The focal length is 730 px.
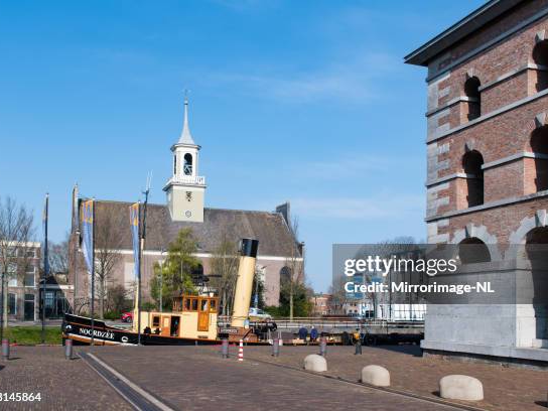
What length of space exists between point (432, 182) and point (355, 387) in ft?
43.5

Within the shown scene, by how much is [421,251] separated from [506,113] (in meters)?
14.2

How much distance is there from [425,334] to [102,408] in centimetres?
1759

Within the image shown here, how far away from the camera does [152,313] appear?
4043 centimetres

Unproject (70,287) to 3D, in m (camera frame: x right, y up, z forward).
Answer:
(-21.56, -8.68, 77.40)

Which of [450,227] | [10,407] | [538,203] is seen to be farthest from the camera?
[450,227]

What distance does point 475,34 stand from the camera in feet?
89.9

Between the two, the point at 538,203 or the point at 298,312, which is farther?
the point at 298,312

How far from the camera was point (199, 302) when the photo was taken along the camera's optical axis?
130 feet

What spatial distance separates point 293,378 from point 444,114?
1380 centimetres

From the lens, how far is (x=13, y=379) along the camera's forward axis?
64.1 ft

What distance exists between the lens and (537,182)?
24479 mm

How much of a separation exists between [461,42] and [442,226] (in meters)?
7.15

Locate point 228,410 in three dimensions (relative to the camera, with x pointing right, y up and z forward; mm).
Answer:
(-860, -3845, 13722)

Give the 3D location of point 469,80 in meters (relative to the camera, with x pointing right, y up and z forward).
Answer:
(7.55, 4.83, 28.16)

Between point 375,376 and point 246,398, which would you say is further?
point 375,376

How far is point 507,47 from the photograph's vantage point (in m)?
25.7

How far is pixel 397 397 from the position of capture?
16.2 metres

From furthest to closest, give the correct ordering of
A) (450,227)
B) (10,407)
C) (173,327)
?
(173,327) > (450,227) > (10,407)

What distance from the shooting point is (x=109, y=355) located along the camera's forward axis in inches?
1153

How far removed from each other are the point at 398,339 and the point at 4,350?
2517 centimetres

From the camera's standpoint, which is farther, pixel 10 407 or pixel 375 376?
pixel 375 376

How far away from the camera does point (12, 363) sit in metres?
25.2
